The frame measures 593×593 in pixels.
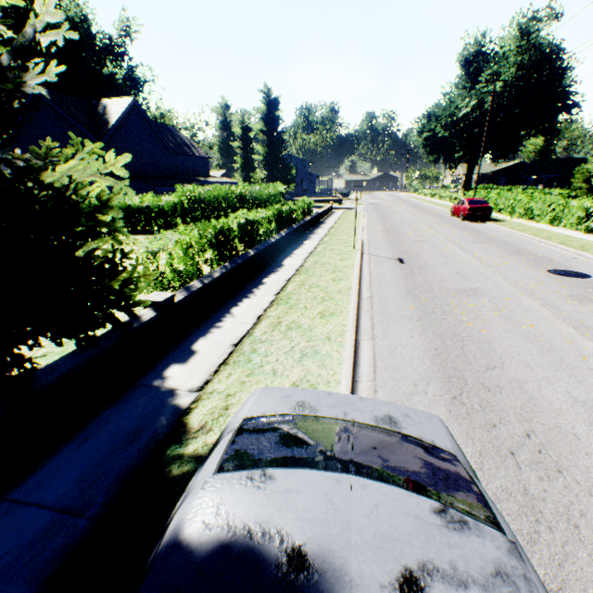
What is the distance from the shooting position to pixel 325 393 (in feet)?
8.23

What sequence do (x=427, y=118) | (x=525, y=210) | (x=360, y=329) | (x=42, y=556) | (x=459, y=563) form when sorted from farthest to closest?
(x=427, y=118), (x=525, y=210), (x=360, y=329), (x=42, y=556), (x=459, y=563)

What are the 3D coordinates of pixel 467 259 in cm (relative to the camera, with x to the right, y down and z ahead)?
(672, -144, 1165)

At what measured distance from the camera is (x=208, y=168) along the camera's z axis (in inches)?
1773

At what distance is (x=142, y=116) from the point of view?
103ft

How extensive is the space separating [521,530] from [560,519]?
420 mm

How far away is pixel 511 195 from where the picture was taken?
981 inches

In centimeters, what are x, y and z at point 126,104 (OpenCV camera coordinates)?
(-1666, -1884, 2905)

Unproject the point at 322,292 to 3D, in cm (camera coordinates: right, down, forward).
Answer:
(72, -11, 812)

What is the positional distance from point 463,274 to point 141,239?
16823 mm

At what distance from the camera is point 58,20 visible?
3646mm

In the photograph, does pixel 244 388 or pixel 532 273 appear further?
pixel 532 273

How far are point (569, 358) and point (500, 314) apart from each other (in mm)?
1832

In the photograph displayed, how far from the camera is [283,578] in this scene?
37.6 inches

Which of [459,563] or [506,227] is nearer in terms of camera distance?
[459,563]

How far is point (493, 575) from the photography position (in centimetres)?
102

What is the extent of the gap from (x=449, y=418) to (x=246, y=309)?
4.69 meters

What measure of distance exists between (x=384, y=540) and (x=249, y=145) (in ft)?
225

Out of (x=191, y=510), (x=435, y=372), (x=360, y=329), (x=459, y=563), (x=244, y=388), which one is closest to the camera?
(x=459, y=563)

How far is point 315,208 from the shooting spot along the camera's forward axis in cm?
3906

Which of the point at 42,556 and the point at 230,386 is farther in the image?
the point at 230,386

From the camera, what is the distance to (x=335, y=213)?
30.1 m

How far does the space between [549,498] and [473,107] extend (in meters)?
52.6
